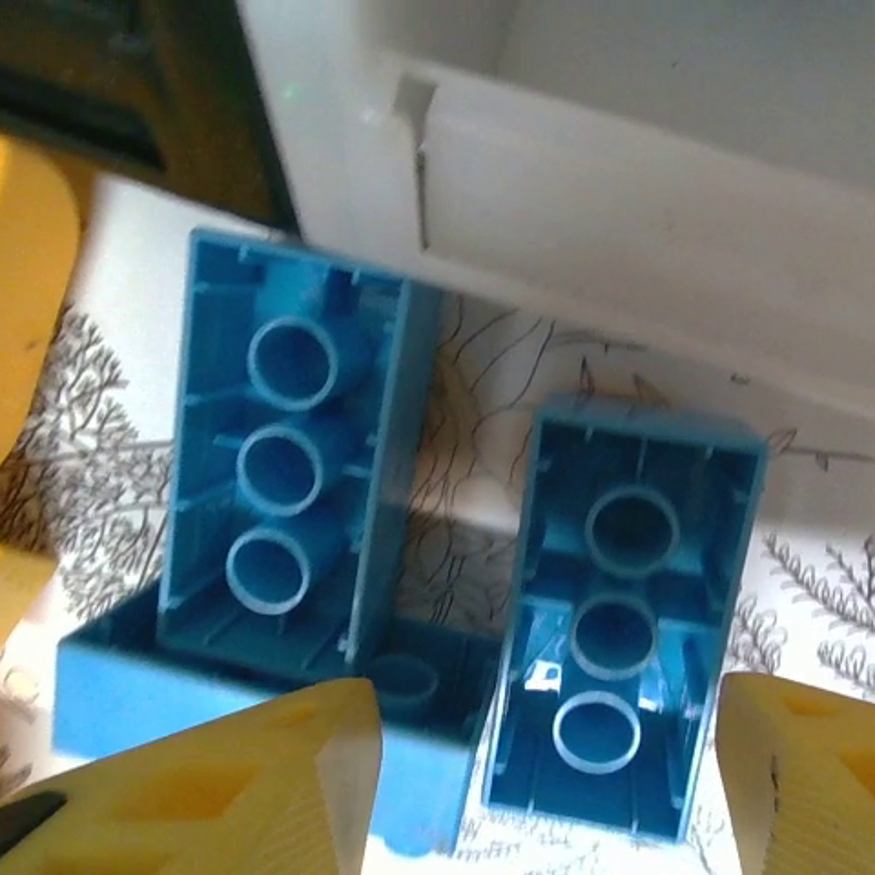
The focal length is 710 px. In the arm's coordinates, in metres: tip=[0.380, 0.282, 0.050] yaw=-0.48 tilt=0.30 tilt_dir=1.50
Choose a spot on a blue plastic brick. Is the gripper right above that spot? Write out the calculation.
Blue plastic brick: at (640, 496)
Going straight down, the gripper lands at: (559, 653)
Gap right in the picture ≈ 0.012 m
Gap up in the picture ≈ 0.024 m
Picture right, in the arm's axes = (cos(yaw), sin(yaw)) = (cos(-0.48), sin(-0.48)) = (0.887, -0.462)
Picture up, in the arm's axes = (-sin(yaw), cos(yaw)) = (0.462, 0.887)
Move = gap right × picture right + gap up × picture up = 0.012 × (0.887, -0.462) + 0.024 × (0.462, 0.887) = (0.022, 0.016) m
Target = tip + move = (0.380, 0.282) + (0.022, 0.016) = (0.402, 0.298) m
Distance to move = √(0.022² + 0.016²) = 0.027 m
Lined up (within 0.02 m)? 0.027 ≥ 0.02, so no
